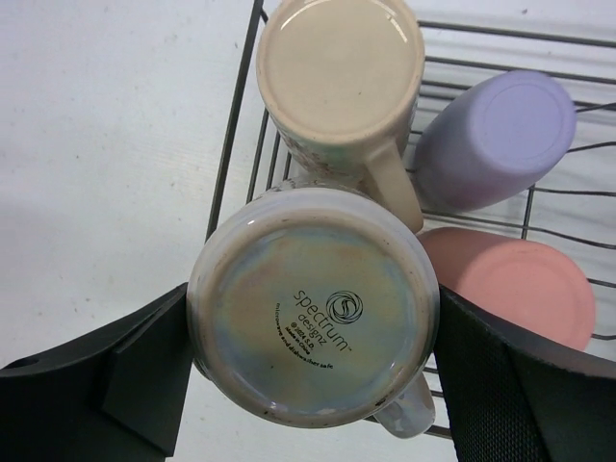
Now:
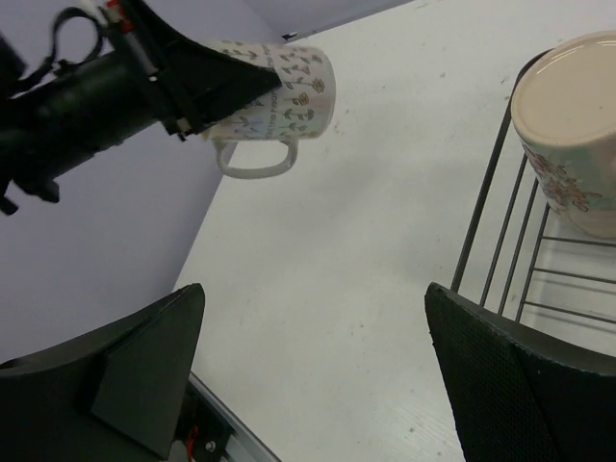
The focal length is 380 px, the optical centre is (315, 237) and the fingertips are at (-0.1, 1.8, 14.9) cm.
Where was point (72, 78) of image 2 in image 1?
out of view
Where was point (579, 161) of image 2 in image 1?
[334, 154]
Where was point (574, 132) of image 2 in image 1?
[331, 124]
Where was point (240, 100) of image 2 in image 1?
out of view
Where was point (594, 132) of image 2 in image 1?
[352, 129]
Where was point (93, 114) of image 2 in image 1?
out of view
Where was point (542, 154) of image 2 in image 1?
[297, 141]
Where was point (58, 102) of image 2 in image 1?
out of view
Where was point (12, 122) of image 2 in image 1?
out of view
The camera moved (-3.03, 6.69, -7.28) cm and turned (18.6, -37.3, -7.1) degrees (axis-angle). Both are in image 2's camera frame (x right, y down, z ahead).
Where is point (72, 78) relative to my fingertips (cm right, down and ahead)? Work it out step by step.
Same point in image 1: out of view, so can't triangulate
Estimated depth ~ 25.4 cm
Right of the camera ~ -16.5 cm
Down from the camera ~ -10.8 cm
From the fingertips = (right, down, depth) - fingertips = (-16.5, -10.8, 25.4) - (-0.1, 1.8, 14.9) = (-16.4, -12.6, 10.5) cm
Between the fingers? no
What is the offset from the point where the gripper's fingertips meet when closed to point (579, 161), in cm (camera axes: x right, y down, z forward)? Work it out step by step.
Same point in image 1: (334, 154)
Lens distortion: small
Without the rotation = (334, 154) rotated by (-18.6, 37.3, 7.1) degrees = (640, 301)
Disparity in y = 301 - 161 = 140 px
Pixels from centre = 301 - 237 = 64 px
Depth = (focal length * move down - pixels from centre * move ahead) / disparity = (380 * 6.69 - 64 * (-7.28)) / 140 = (2542.2 - (-465.92)) / 140 = 3008.12 / 140 = 21.5 cm
Right of the camera ~ 15.2 cm
Down from the camera ~ -4.4 cm
From the fingertips = (right, down, depth) - fingertips = (15.2, -4.4, 21.5) - (-0.1, 1.8, 14.9) = (15.3, -6.2, 6.6) cm
Between the fingers? no
